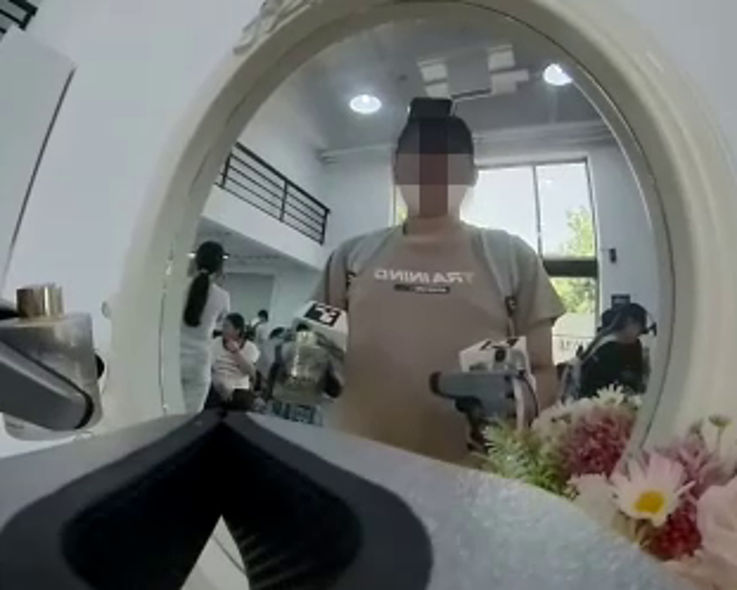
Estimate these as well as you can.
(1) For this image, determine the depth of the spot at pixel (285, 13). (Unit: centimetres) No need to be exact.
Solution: Approximately 32 centimetres.
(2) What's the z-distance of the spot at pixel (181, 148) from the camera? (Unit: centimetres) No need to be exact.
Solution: Somewhere near 36 centimetres.
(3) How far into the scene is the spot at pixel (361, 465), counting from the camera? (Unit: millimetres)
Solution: Depth: 83 millimetres.
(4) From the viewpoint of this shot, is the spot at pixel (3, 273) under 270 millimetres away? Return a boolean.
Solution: False
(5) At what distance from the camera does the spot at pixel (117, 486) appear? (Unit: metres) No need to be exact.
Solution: The camera is 0.05 metres from the spot at pixel (117, 486).
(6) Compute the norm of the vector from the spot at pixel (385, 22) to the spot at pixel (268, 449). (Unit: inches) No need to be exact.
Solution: Just about 16 inches.
